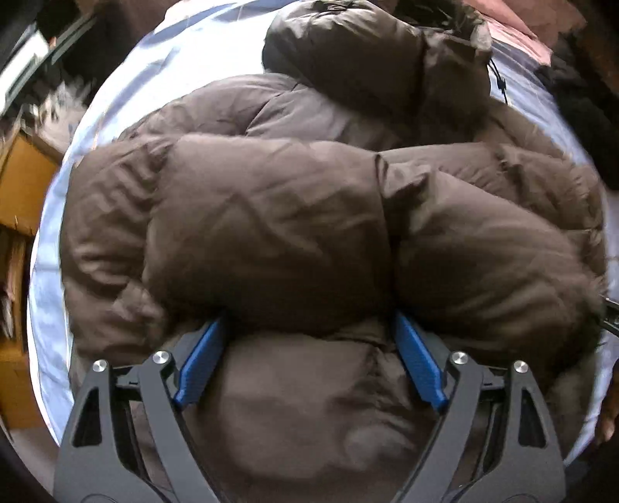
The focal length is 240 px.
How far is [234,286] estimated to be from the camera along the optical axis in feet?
0.305

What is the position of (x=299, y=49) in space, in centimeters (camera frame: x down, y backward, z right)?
(-16.8, -14.9, -0.7)

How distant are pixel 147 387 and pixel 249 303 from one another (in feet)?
0.181

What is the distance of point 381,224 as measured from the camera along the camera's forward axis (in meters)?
0.086

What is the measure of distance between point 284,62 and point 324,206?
177mm

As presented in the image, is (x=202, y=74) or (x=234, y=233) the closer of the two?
(x=234, y=233)

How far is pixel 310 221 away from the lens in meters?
0.085

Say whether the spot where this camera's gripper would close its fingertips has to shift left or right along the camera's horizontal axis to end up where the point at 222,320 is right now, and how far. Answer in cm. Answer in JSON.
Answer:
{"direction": "left", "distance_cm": 3.8}

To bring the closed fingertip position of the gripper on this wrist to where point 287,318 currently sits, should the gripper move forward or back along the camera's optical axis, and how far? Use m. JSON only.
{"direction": "back", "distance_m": 0.031}

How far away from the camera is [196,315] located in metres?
0.106

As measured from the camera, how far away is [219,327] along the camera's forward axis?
96 millimetres

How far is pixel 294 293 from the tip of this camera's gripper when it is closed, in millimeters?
40

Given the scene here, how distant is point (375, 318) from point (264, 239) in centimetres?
6.2

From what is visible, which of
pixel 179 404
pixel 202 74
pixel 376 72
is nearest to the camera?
pixel 179 404

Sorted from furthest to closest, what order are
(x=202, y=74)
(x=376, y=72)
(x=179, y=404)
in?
(x=202, y=74) > (x=376, y=72) > (x=179, y=404)

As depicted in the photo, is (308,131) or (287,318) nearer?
(287,318)

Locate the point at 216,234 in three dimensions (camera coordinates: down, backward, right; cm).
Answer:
(-0.5, -8.7, -3.5)

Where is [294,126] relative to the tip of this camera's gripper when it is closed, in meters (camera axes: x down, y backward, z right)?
(-0.114, -0.011, -0.009)

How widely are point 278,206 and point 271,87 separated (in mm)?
140

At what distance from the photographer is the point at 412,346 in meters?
0.085

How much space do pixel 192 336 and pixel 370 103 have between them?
18.1 centimetres

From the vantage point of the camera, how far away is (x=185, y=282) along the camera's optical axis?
0.311 ft

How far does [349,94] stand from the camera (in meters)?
0.151

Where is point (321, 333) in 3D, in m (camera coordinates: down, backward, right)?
(0.039, -0.102, 0.006)

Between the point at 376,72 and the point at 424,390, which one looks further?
the point at 376,72

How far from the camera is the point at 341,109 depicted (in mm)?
149

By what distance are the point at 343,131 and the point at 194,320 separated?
0.462 ft
